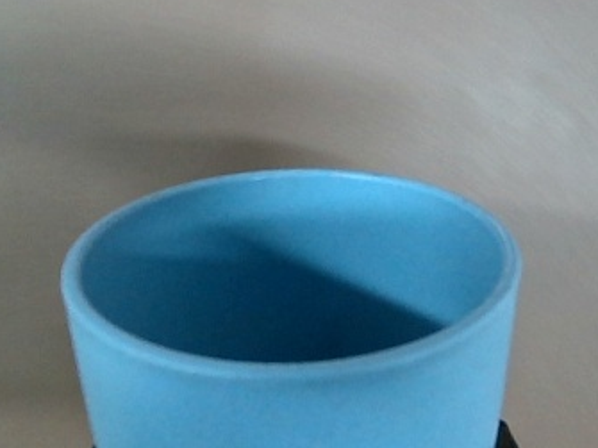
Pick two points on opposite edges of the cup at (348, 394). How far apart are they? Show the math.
Actual size ≈ 7.0 cm
Edges: (84, 394), (502, 394)
Apparent size = 502 − 84 = 418 px
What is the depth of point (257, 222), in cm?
15.7
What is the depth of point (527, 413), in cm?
23.4
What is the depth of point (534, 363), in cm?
23.2
